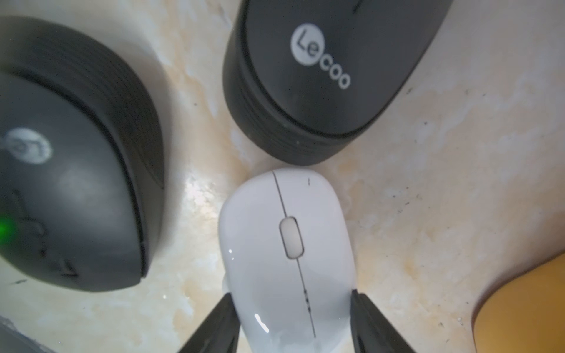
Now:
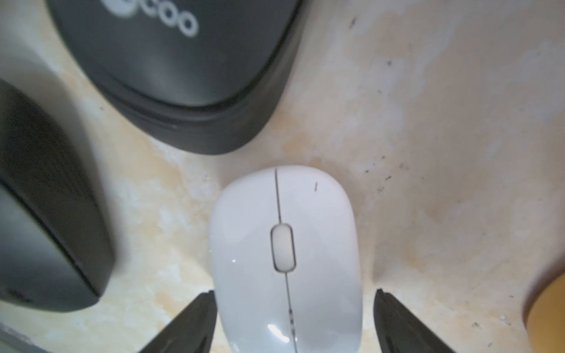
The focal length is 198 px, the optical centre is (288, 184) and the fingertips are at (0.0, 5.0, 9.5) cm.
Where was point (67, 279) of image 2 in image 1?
[130, 256]
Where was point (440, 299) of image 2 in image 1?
[421, 301]
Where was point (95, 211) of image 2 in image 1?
[161, 194]
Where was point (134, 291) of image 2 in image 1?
[163, 277]
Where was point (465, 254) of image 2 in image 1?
[444, 268]
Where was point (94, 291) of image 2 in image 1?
[142, 272]
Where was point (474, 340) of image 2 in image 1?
[437, 336]
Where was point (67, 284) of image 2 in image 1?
[127, 261]
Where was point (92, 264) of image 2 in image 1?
[150, 244]
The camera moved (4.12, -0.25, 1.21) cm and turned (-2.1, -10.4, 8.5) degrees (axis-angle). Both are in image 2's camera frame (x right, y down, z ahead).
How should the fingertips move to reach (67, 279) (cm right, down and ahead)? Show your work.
In image 1: (130, 256)
Lens distortion: small
Corrected for the turn = (130, 256) rotated by (2.1, 10.4, -8.5) degrees = (193, 258)
Shift in x = 193 - 67 = 126 px
Pixels from centre = 193 - 288 = -95 px
Depth = (focal length * move right - pixels from centre * move ahead) / shift = (198 * 4.12 - (-95) * 1.21) / 126 = (815.76 - (-114.95)) / 126 = 930.71 / 126 = 7.4 cm
Right of the camera ~ -8.3 cm
Down from the camera ~ 3.3 cm
Offset = (right, down, depth) - fingertips = (-8.3, 3.3, 7.4) - (0.0, 5.0, 9.5) = (-8.3, -1.7, -2.1) cm
Would closing now pinch that exact spot? no
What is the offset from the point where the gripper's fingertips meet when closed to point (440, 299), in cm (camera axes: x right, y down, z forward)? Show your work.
In image 1: (421, 301)
Lens distortion: small
Corrected for the turn = (421, 301) rotated by (2.1, 10.4, -8.5) degrees = (496, 283)
Shift in x = 496 - 440 = 56 px
Pixels from centre = 496 - 288 = 208 px
Depth = (focal length * move right - pixels from centre * move ahead) / shift = (198 * 4.12 - 208 * 1.21) / 56 = (815.76 - 251.68) / 56 = 564.08 / 56 = 10.1 cm
Right of the camera ~ 7.8 cm
Down from the camera ~ 5.4 cm
Offset = (right, down, depth) - fingertips = (7.8, 5.4, 10.1) - (0.0, 5.0, 9.5) = (7.8, 0.4, 0.6) cm
Would closing now pinch that exact spot? no
